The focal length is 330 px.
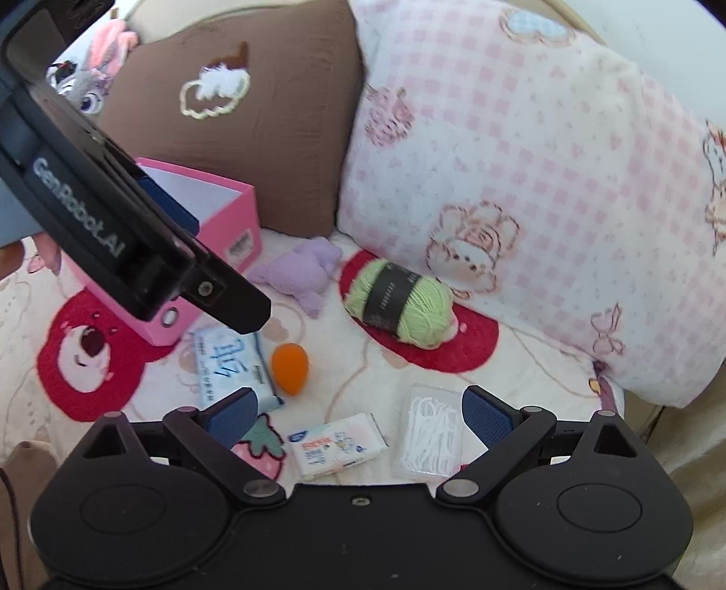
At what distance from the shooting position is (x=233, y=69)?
14.09 inches

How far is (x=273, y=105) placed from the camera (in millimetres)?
367

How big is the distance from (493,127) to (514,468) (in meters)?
0.349

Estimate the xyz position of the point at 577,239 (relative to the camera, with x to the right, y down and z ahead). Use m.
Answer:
(0.247, -0.085, 0.319)

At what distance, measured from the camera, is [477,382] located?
0.359m

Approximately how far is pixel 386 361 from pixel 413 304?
0.071m

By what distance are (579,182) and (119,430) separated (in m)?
0.406

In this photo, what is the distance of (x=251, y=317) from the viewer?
128 mm

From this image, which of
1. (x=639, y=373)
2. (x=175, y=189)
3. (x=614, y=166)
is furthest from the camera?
(x=175, y=189)

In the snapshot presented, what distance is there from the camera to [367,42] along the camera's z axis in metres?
0.328

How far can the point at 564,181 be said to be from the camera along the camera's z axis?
29.4cm

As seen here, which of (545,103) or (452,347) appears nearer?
(545,103)

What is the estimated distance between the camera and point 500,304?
40.7 cm

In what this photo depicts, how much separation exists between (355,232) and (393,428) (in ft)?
0.887

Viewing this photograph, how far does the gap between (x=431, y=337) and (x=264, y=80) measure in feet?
1.274

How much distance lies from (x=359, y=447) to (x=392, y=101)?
36.7cm

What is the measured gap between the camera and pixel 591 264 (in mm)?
323

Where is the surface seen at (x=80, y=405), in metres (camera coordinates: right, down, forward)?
(-0.325, 0.105, 0.285)

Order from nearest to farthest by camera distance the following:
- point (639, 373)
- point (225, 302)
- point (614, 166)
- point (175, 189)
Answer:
point (225, 302) < point (614, 166) < point (639, 373) < point (175, 189)

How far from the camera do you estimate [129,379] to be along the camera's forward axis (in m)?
0.322

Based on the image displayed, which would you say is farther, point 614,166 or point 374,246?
point 374,246

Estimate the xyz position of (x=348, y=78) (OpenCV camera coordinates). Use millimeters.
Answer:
(-14, -308, 362)

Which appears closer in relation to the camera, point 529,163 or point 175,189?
point 529,163
